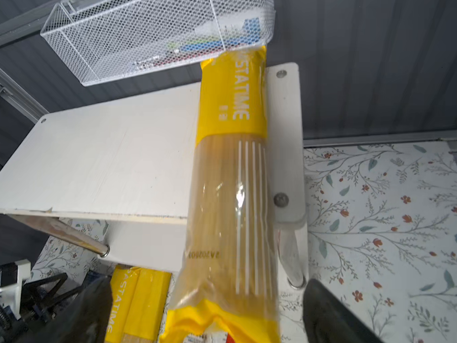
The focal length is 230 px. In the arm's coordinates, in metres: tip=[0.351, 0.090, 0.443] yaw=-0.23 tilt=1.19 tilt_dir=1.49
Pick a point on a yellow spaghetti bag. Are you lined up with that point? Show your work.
Yellow spaghetti bag: at (224, 294)
Spot straight below the gripper: (236, 312)
Error right in the picture ≈ -0.007 m
Error up in the picture ≈ 0.009 m
Picture right, in the arm's axes = (cos(yaw), sin(yaw)) = (cos(-0.23), sin(-0.23)) = (0.974, -0.228)
Picture up, in the arm's axes = (-sin(yaw), cos(yaw)) = (0.228, 0.974)
Move = error right × picture right + error up × picture up = -0.007 × (0.974, -0.228) + 0.009 × (0.228, 0.974) = (-0.005, 0.010) m
New position = tip + move = (0.351, 0.090) + (-0.005, 0.010) = (0.346, 0.100) m
Length of the move = √((-0.005)² + 0.010²) = 0.011 m
Lined up (within 0.02 m)? 0.011 < 0.02, so yes
